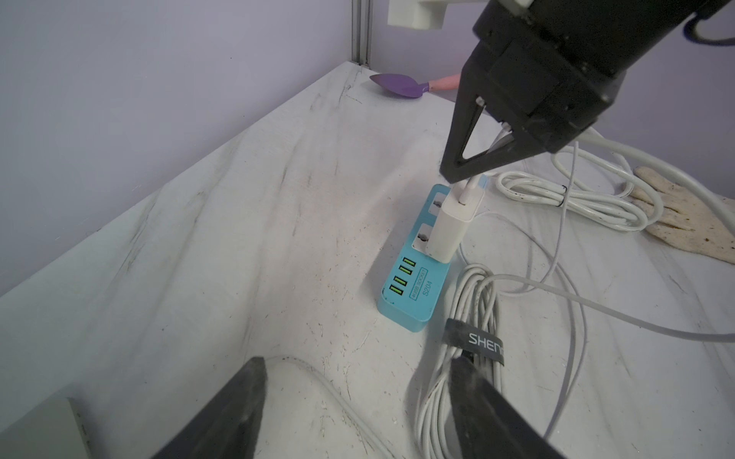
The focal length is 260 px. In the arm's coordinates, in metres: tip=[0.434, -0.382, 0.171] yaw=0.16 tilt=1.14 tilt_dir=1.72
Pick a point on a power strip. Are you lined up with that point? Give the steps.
Power strip: at (412, 287)
Spot straight below the gripper: (361, 411)
Gap right in the picture ≈ 0.048 m
Gap up in the picture ≈ 0.088 m
Picture right, in the arm's axes = (cos(yaw), sin(yaw)) = (cos(0.16), sin(0.16)) = (0.987, 0.159)
Picture up, in the arm's axes = (-sin(yaw), cos(yaw)) = (-0.159, 0.987)
Move = gap right × picture right + gap up × picture up = 0.048 × (0.987, 0.159) + 0.088 × (-0.159, 0.987) = (0.033, 0.094) m
New position = tip + move = (0.434, -0.382) + (0.033, 0.094) = (0.467, -0.288) m
Length of the move = √(0.033² + 0.094²) = 0.100 m
Lined up (within 0.02 m)? 0.100 ≥ 0.02, so no
